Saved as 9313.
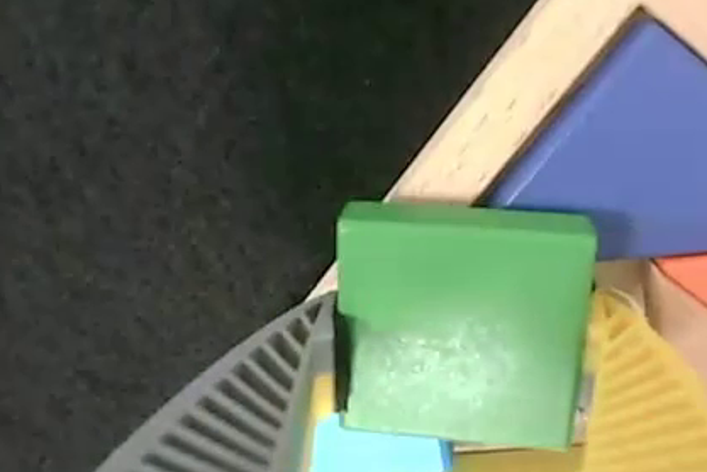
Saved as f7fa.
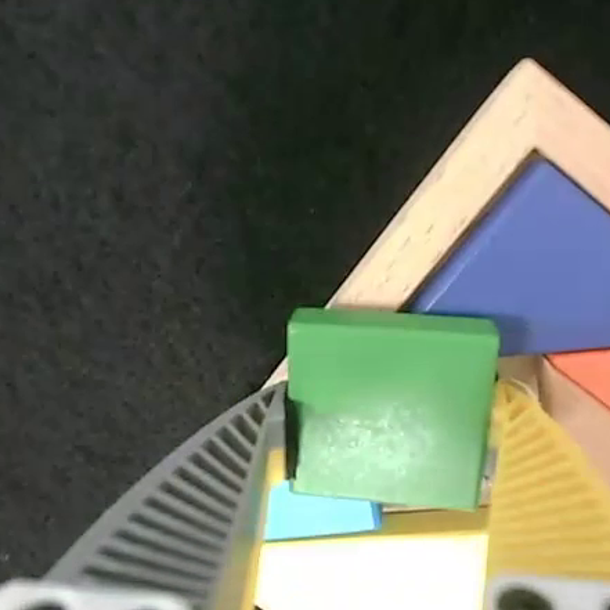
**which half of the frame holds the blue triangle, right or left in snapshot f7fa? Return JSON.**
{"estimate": "right"}

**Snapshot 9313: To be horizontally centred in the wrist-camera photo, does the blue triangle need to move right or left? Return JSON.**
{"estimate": "left"}

